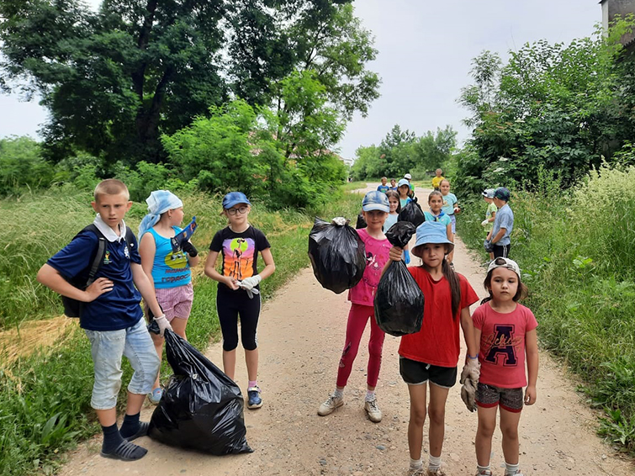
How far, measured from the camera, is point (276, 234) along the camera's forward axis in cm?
1053

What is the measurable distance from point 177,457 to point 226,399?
0.55 metres

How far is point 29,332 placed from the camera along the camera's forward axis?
153 inches

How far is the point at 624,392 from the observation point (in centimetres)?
305

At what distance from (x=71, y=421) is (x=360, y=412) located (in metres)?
2.22

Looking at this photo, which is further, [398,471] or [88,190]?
[88,190]

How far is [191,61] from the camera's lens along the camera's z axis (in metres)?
15.0

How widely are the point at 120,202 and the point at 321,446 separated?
7.17ft

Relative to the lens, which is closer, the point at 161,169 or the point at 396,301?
the point at 396,301

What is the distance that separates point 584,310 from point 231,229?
13.0 ft

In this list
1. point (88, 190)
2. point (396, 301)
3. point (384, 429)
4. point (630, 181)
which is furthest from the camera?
point (88, 190)

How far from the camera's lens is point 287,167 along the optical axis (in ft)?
45.5

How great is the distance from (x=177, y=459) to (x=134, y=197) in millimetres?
11962

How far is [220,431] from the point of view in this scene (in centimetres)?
249

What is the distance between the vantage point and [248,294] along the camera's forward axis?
3.12 m

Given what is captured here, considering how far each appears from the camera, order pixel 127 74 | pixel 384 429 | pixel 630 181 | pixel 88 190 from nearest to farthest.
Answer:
pixel 384 429 < pixel 630 181 < pixel 88 190 < pixel 127 74

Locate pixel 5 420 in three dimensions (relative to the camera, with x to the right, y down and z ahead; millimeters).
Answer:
(-2119, 1243, 2566)

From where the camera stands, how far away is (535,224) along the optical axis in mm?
7767

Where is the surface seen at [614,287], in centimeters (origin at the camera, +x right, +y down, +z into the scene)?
(339, 56, 436)

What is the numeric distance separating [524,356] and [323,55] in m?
24.2

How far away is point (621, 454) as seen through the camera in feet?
8.60

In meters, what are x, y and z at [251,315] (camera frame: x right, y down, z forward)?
(-0.55, 0.65, 3.18)

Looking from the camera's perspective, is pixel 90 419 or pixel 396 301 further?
pixel 90 419
